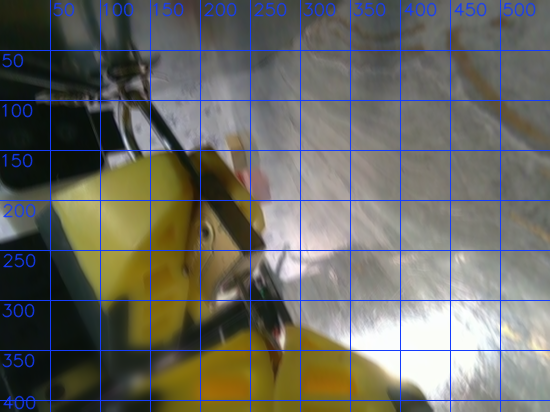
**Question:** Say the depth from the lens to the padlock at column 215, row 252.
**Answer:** approx. 9.6 cm

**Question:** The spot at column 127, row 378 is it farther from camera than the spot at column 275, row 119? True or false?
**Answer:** false

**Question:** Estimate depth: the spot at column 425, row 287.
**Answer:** approx. 8.6 cm

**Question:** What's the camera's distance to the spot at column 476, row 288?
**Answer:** approx. 6.7 cm

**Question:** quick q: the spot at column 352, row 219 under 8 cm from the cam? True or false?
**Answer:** false

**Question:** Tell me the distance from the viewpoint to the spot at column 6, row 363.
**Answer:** approx. 12.0 cm

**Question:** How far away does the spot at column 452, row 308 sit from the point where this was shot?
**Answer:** approx. 7.7 cm

